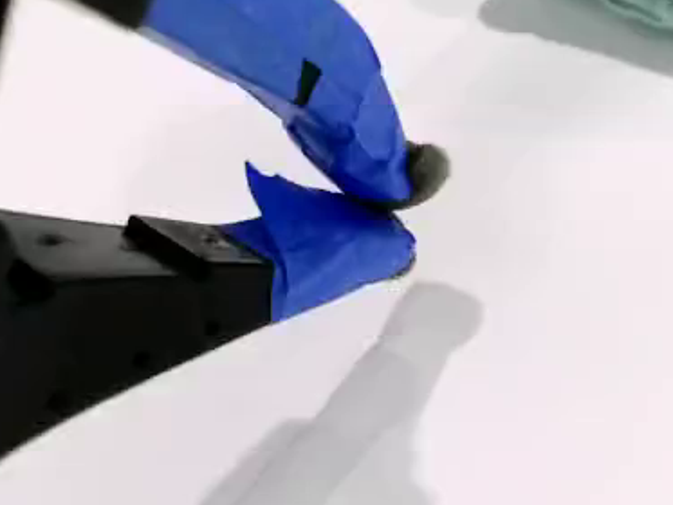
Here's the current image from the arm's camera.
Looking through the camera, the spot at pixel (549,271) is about 142 millimetres away.
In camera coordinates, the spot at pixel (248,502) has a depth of 141 millimetres.
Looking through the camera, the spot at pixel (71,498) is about 165 millimetres away.
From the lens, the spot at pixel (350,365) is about 152 millimetres away.
